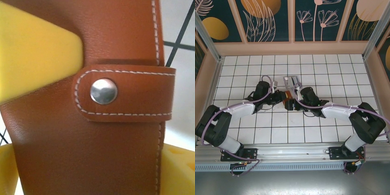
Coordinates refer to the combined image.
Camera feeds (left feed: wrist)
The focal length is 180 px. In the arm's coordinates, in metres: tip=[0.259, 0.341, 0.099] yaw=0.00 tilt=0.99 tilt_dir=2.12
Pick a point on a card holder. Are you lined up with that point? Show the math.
Card holder: at (108, 27)
Going straight down, the gripper lands at: (84, 153)
Offset right in the picture: about 0.031 m
Offset up in the picture: about 0.047 m
Picture right, in the arm's axes = (cos(yaw), sin(yaw)) = (cos(0.00), sin(0.00)) = (1.000, 0.000)
Picture up, in the arm's axes = (-sin(yaw), cos(yaw)) = (0.000, 1.000)
Move = offset right * picture right + offset up * picture up = 0.031 * (1.000, 0.000) + 0.047 * (0.000, 1.000) = (0.031, 0.047) m
Target = tip + move = (0.259, 0.341) + (0.031, 0.047) = (0.290, 0.388) m
Distance to move = sqrt(0.031^2 + 0.047^2) = 0.056 m
Lined up (within 0.02 m)? 0.056 >= 0.02, so no
